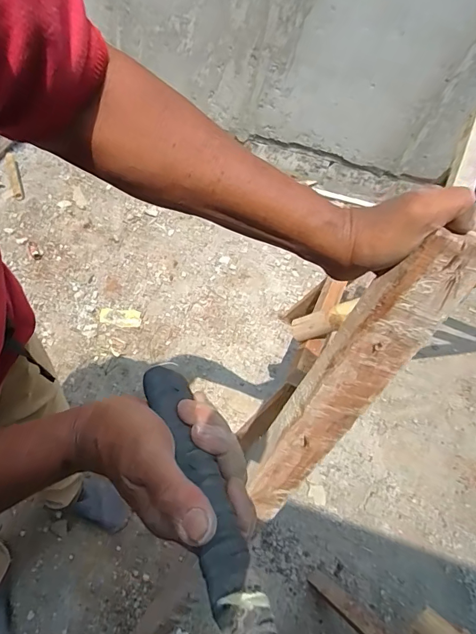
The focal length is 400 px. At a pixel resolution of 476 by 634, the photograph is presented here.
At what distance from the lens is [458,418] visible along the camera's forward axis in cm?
157.0

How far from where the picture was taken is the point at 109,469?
248 millimetres

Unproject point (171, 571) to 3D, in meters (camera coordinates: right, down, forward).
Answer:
(-0.188, 0.689, 1.047)

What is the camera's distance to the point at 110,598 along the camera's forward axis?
99.6 cm

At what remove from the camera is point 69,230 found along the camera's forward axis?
5.922 ft

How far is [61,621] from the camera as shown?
37.14 inches

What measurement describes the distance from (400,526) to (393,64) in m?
1.76

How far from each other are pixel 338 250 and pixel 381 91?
1862mm

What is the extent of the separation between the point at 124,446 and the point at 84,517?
1.02m

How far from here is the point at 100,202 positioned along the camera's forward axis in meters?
1.96

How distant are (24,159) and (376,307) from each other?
2.31 m

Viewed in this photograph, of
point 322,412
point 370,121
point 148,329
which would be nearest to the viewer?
point 322,412

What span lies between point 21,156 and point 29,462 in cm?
232.8

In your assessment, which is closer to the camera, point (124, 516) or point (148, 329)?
point (124, 516)

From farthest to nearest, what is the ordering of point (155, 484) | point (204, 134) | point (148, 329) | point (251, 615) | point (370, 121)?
point (370, 121) → point (148, 329) → point (204, 134) → point (155, 484) → point (251, 615)

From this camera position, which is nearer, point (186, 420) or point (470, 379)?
point (186, 420)

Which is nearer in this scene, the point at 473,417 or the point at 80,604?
the point at 80,604

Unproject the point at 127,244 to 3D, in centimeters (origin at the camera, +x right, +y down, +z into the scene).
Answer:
(-53.2, -33.2, 180.9)

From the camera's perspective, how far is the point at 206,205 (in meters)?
0.33

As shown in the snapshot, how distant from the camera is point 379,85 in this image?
1862 mm

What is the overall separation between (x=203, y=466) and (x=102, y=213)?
74.86 inches

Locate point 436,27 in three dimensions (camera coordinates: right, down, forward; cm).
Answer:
(73.5, -110.9, 171.0)

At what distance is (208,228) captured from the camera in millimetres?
1962
